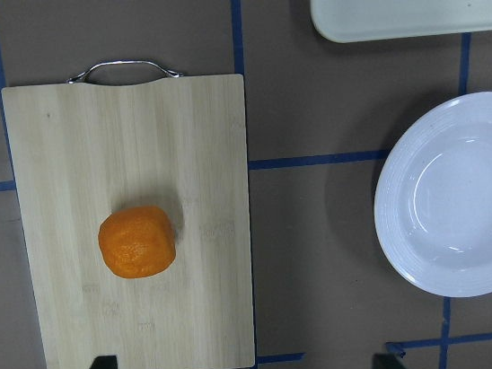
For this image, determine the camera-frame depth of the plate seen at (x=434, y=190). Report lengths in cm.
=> The plate seen at (x=434, y=190) sits about 46.4 cm away.
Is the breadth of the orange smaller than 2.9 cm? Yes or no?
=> No
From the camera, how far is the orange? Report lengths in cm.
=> Roughly 38.8 cm.
